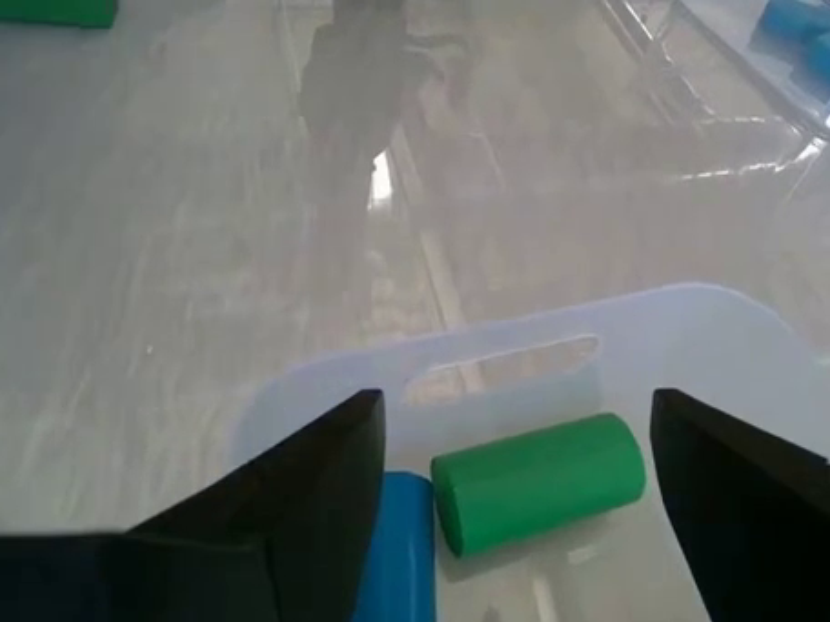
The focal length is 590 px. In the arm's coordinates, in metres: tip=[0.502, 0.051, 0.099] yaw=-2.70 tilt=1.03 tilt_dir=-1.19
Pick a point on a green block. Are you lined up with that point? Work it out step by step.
Green block: pixel (536, 481)
Spot straight below the gripper: (468, 552)
Offset right in the picture ≈ 0.018 m
Offset up in the picture ≈ 0.018 m
Picture right, in the arm's axes = (cos(yaw), sin(yaw)) = (cos(-2.70), sin(-2.70)) = (-0.904, -0.427)
Picture up, in the arm's axes = (-sin(yaw), cos(yaw)) = (0.427, -0.904)
Move = offset right · picture right + offset up · picture up = 0.018 · (-0.904, -0.427) + 0.018 · (0.427, -0.904) = (-0.009, -0.024) m
New position = tip + move = (0.502, 0.051) + (-0.009, -0.024) = (0.493, 0.027) m
Distance to move = √((-0.009)² + (-0.024)²) = 0.026 m
Lined up (within 0.02 m)? 0.026 ≥ 0.02, so no
